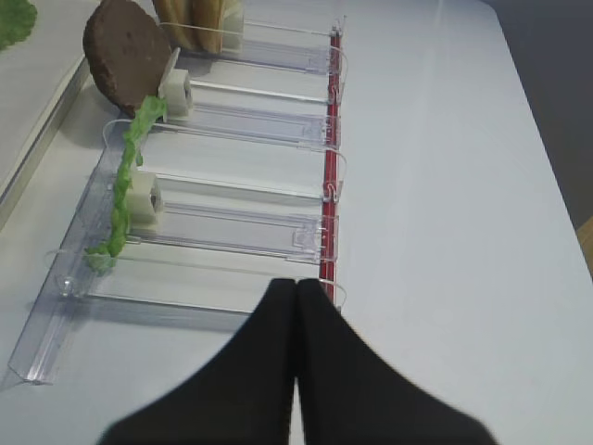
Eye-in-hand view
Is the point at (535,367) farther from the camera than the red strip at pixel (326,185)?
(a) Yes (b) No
(b) No

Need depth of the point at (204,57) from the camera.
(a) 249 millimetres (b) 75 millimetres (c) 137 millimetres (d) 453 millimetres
(d) 453 millimetres

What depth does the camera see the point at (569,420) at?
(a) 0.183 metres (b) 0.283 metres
(b) 0.283 metres

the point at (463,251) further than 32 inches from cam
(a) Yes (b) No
(b) No

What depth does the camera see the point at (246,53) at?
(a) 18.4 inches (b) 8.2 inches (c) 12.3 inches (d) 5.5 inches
(a) 18.4 inches

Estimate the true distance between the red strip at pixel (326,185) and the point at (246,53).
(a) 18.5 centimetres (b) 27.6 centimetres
(a) 18.5 centimetres

